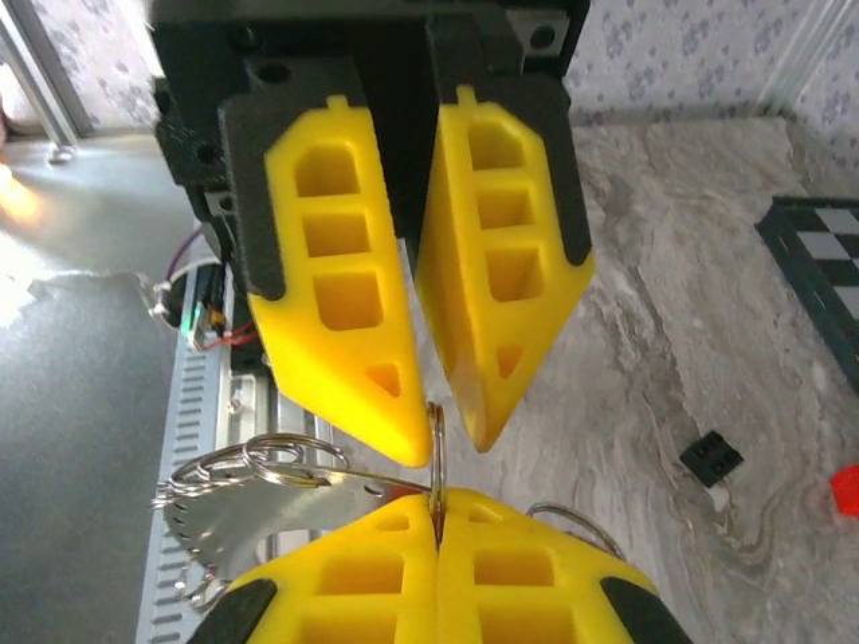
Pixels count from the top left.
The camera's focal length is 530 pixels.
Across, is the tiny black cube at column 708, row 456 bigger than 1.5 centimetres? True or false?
true
